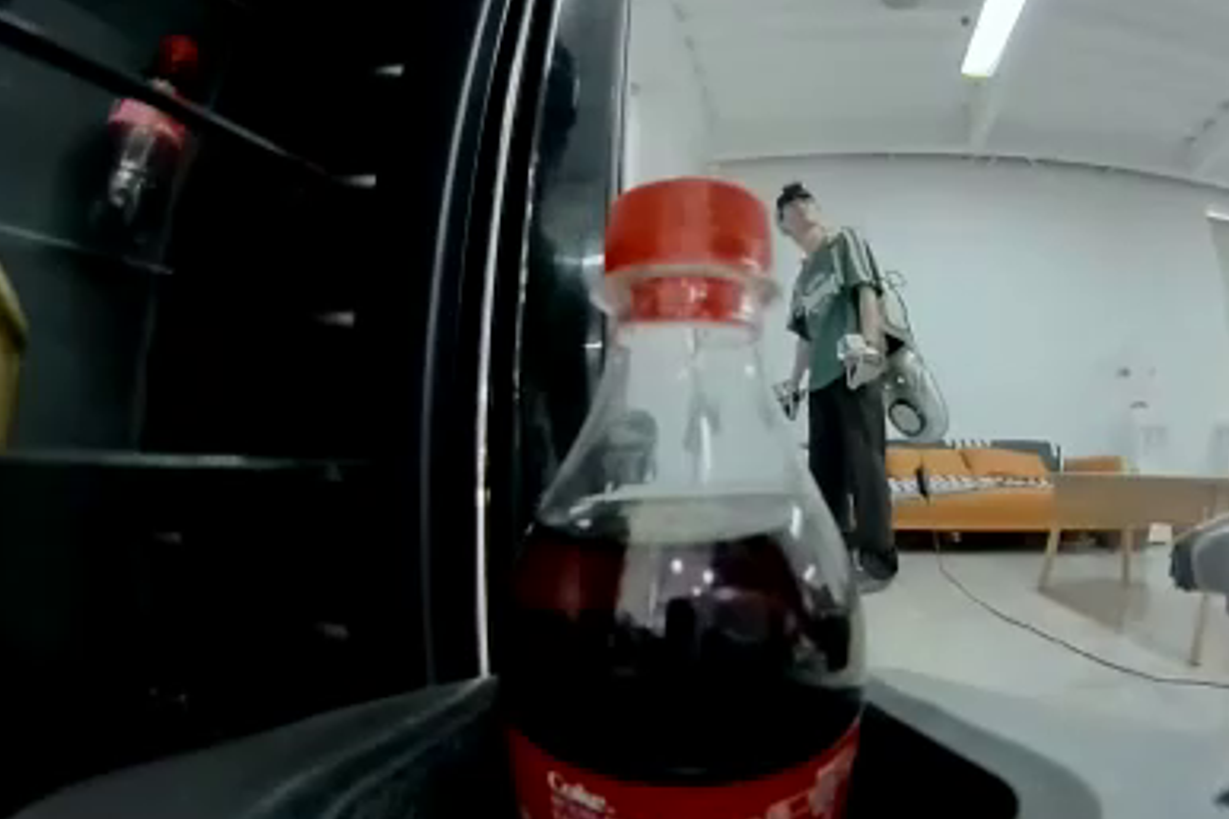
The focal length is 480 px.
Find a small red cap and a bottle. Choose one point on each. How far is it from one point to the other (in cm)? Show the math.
Small red cap: pixel (676, 221), depth ≈ 9.9 cm
Bottle: pixel (686, 638), depth ≈ 8.3 cm
Offset across the image ≈ 8.4 cm
Depth offset = 9.9 − 8.3 = 1.6 cm
Straight-line distance = √(offset across the image² + depth offset²) = √(8.4² + 1.6²) = 8.6 cm
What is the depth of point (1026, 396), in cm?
272.6
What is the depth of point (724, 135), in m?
3.152
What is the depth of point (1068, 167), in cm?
263.4
